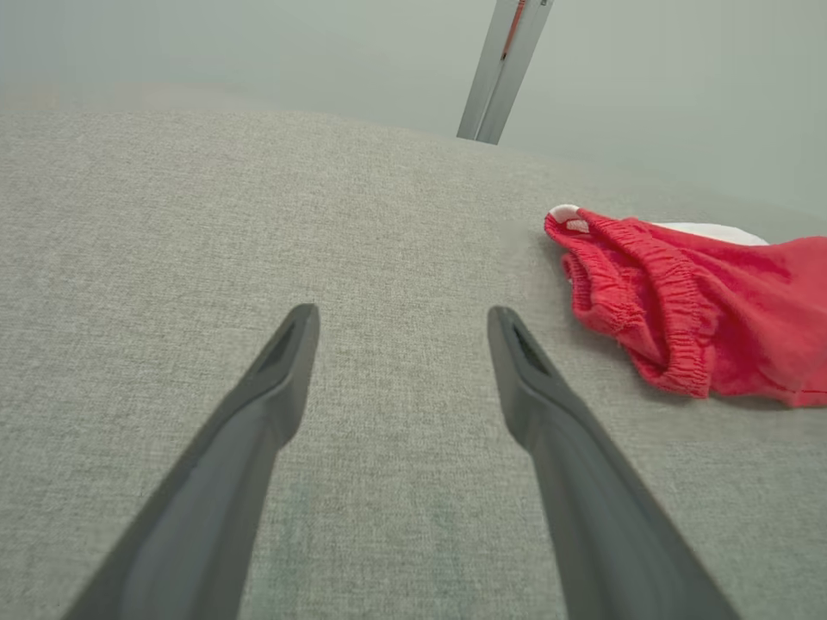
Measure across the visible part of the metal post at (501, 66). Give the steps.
Real size ≈ 7.6 cm
Endpoints: (479, 59), (524, 74)
Size in the image = √((524 - 479)² + (74 - 59)²) = 47 px
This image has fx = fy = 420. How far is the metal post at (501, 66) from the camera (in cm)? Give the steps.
Depth = focal length × real size / size in the image = 420 × 7.6 / 47 = 67.9 cm
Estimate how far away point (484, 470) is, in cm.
16.5
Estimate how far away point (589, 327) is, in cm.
22.4
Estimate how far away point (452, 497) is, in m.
0.156
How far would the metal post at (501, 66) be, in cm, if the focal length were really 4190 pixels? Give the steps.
Depth = focal length × real size / size in the image = 4190 × 7.6 / 47 = 677.5 cm
